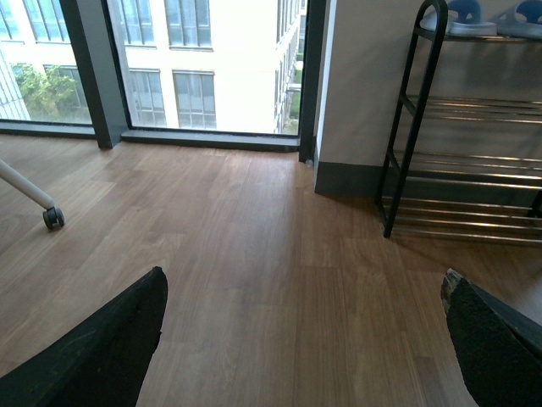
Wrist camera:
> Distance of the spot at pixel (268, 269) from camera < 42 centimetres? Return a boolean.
False
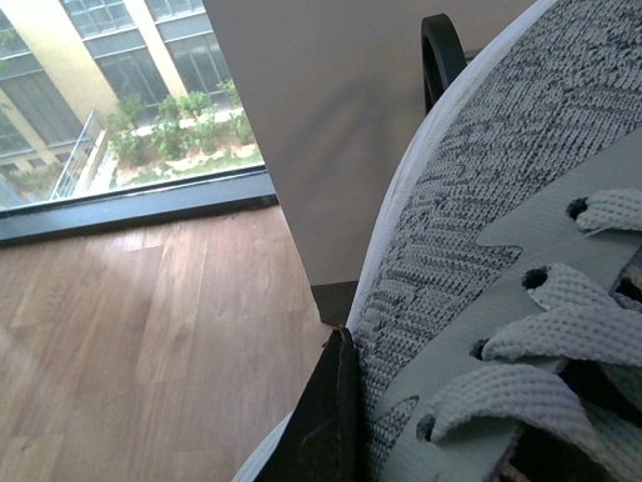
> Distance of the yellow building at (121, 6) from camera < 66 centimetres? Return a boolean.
False
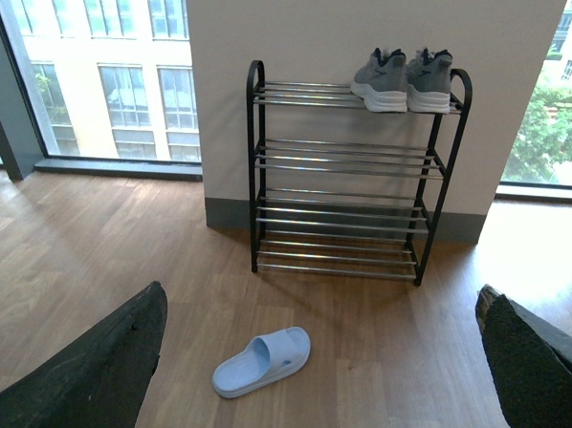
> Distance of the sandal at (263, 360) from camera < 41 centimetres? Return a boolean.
False
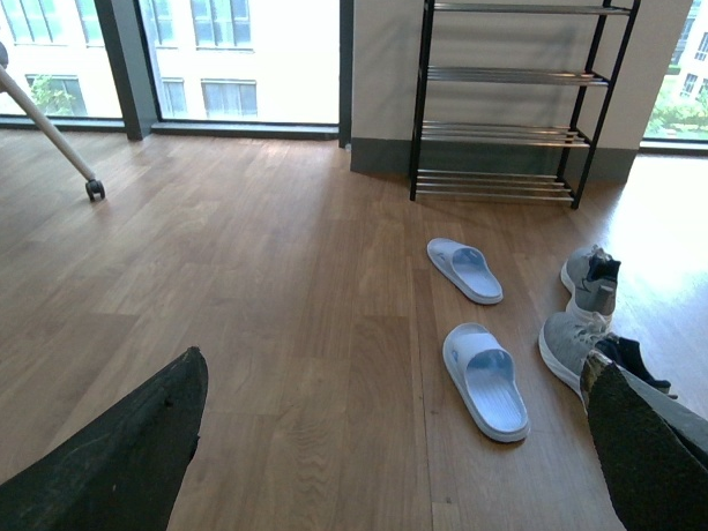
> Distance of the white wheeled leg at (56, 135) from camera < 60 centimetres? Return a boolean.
False
